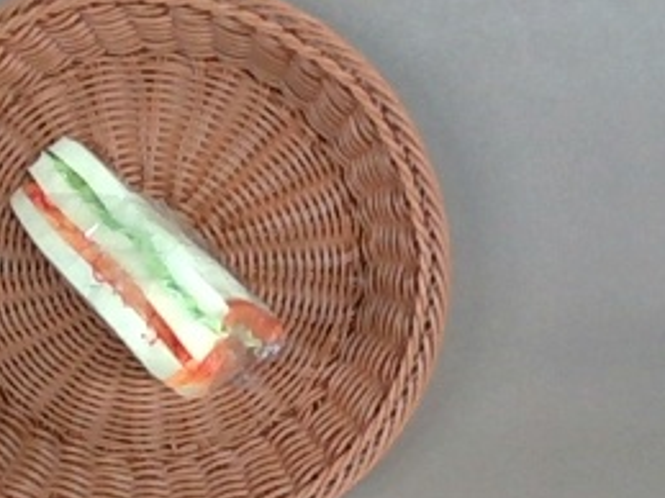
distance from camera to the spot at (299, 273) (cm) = 53.1
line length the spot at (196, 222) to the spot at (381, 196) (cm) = 9.7
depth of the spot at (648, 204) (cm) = 56.0
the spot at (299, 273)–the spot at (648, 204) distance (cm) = 19.2
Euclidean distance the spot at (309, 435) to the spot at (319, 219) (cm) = 11.3
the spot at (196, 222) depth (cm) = 52.2
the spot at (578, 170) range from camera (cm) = 55.3
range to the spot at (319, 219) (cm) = 52.9
